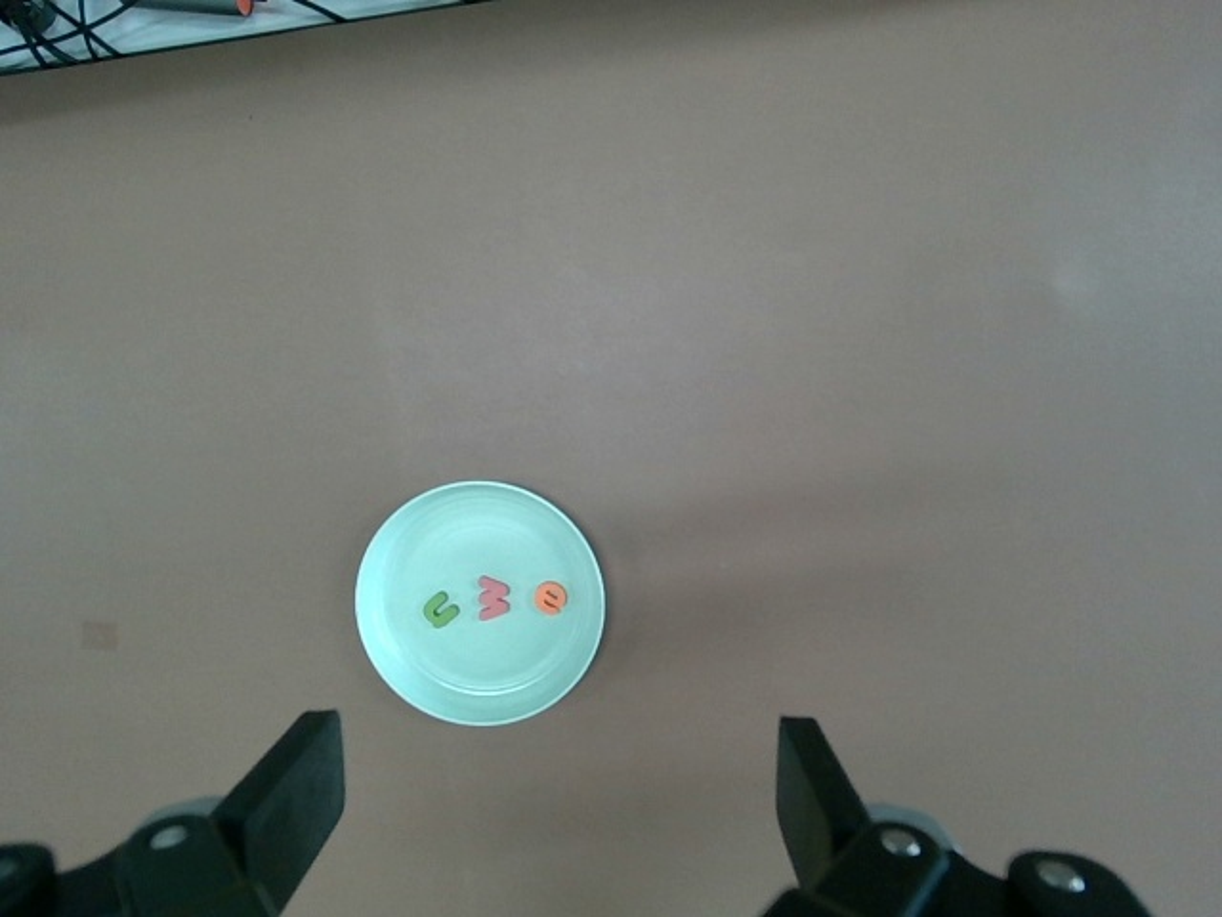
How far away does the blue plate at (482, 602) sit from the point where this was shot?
0.605 m.
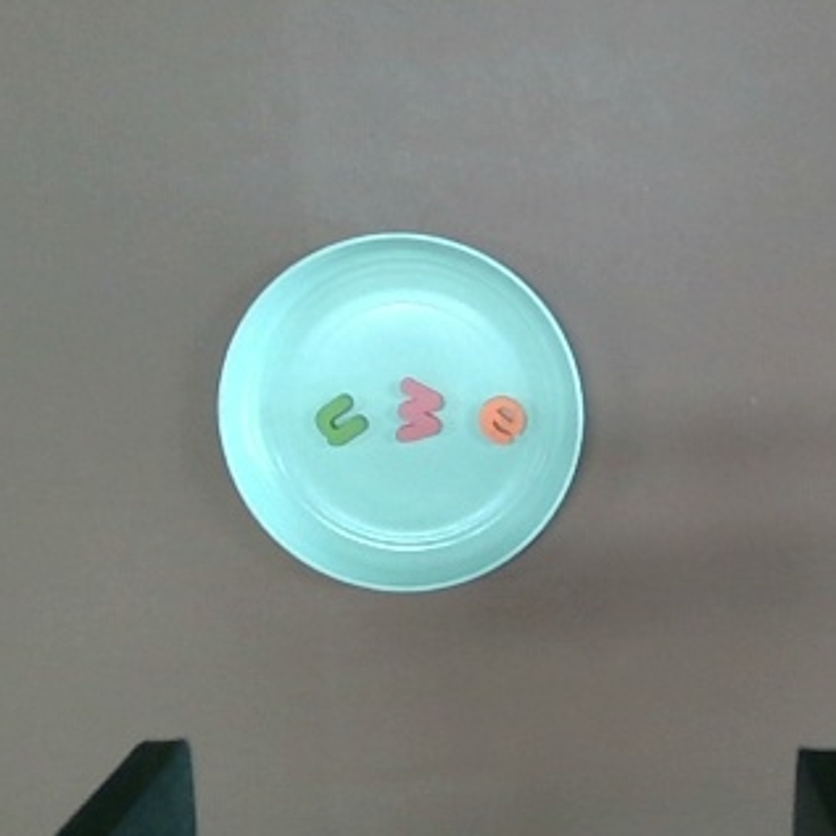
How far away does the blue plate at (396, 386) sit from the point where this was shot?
0.574 m.
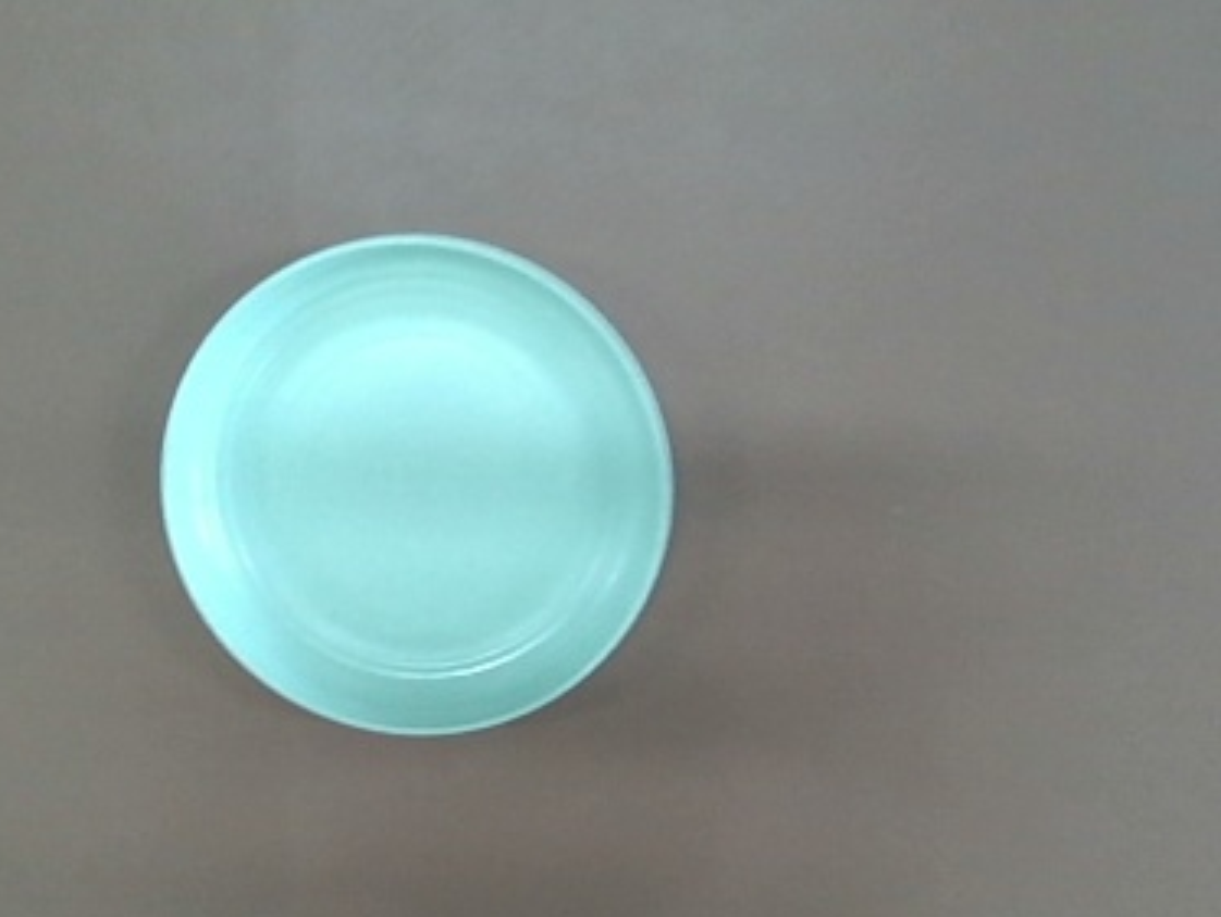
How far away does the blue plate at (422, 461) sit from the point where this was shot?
0.510 m.
